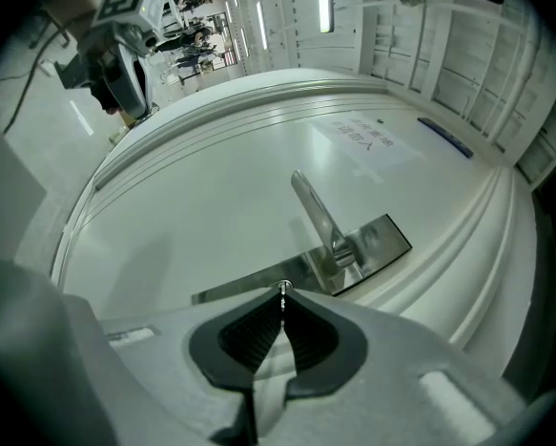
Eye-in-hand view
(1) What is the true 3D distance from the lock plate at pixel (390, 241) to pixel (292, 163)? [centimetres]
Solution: 24.4
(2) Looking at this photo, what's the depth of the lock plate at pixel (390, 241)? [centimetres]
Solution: 17.8
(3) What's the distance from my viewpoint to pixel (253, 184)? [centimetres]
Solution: 28.6
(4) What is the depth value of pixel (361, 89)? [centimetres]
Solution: 59.5
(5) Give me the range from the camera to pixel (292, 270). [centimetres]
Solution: 18.4
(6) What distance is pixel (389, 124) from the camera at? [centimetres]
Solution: 36.5
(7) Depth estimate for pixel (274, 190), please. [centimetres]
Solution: 26.9
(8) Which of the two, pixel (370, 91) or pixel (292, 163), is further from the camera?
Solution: pixel (370, 91)
